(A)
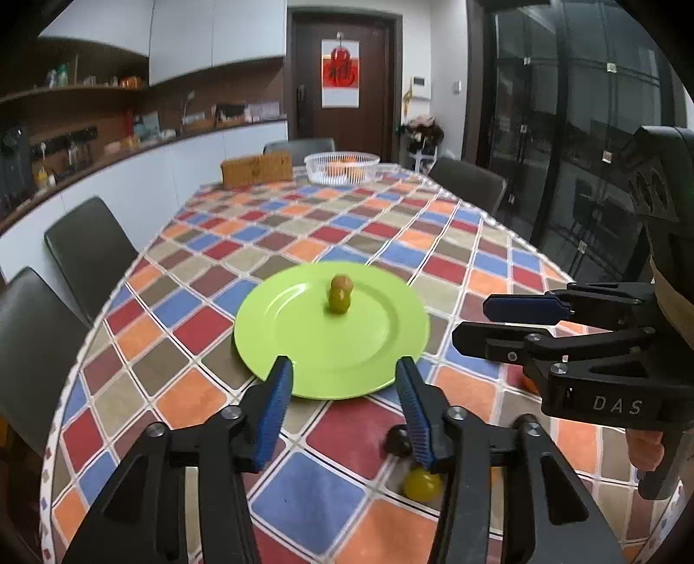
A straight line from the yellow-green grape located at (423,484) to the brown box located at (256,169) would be 949 millimeters long.
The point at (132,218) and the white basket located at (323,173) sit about 1052 millimeters from each other.
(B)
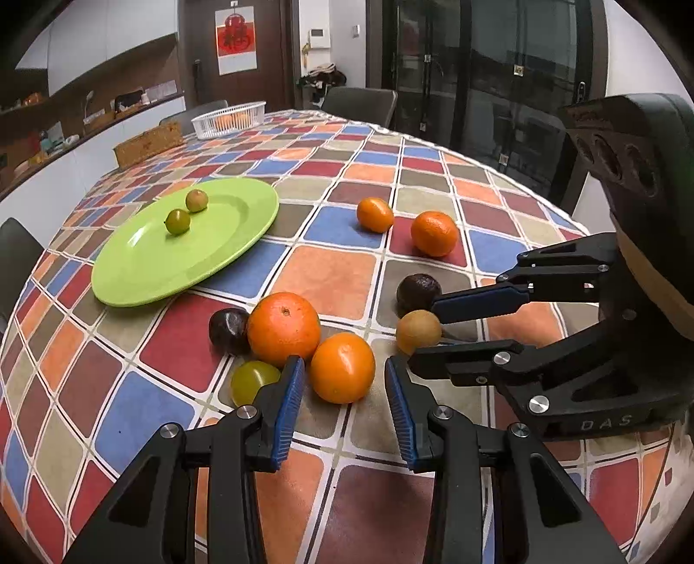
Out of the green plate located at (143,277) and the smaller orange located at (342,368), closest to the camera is the smaller orange.
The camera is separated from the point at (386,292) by 185 millimeters.
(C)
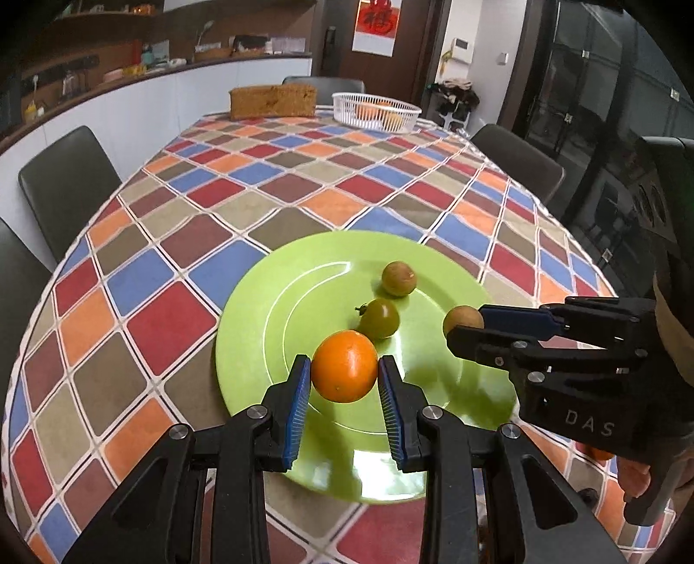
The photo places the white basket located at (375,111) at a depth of 575 millimeters.
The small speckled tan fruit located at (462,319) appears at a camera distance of 143 millimeters.
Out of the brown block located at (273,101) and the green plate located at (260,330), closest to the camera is the green plate.
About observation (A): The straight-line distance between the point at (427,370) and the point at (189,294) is 349 millimeters.
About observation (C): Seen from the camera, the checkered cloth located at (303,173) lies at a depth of 369 millimeters.
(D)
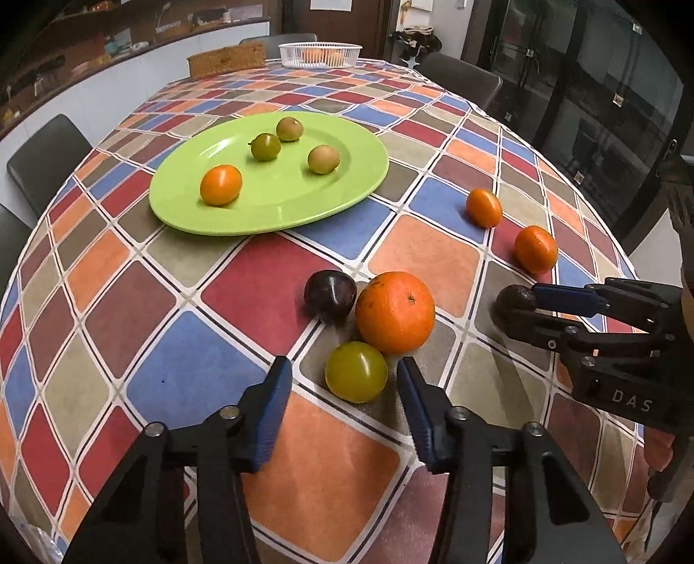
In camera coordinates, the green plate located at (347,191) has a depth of 182 millimeters.
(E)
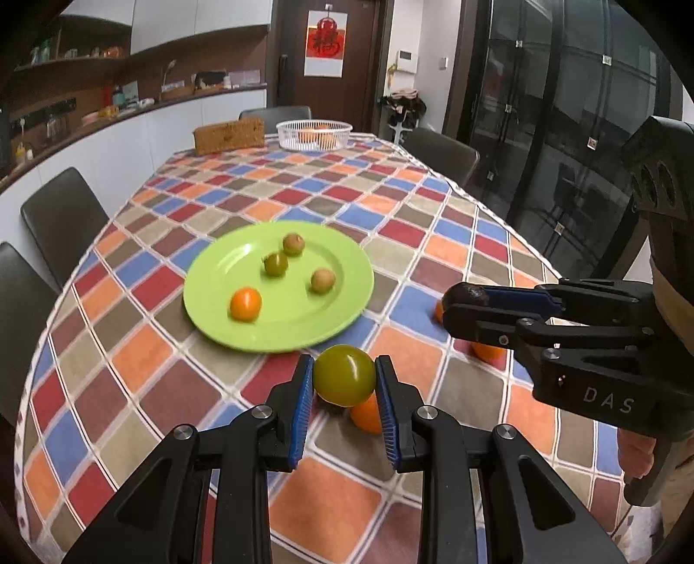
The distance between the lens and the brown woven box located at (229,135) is 735 millimeters.
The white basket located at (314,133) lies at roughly 717 millimeters from the camera.
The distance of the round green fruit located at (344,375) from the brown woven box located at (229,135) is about 939 millimeters.
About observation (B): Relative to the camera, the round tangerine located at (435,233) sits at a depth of 193 millimeters.
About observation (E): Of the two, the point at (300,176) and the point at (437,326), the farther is the point at (300,176).
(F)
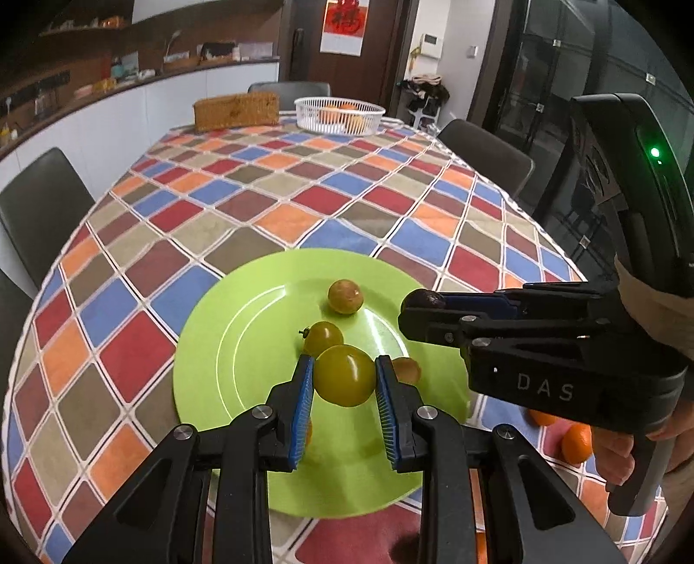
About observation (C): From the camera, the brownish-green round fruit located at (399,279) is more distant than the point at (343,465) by 83 millimeters.
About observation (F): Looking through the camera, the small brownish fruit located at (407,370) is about 172 millimeters away.
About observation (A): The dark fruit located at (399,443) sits 182 millimeters from the camera.
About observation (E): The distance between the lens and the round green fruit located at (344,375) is 106 millimeters.
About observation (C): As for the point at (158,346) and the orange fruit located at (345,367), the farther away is the point at (158,346).
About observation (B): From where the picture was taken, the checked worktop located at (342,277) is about 195 millimeters away.
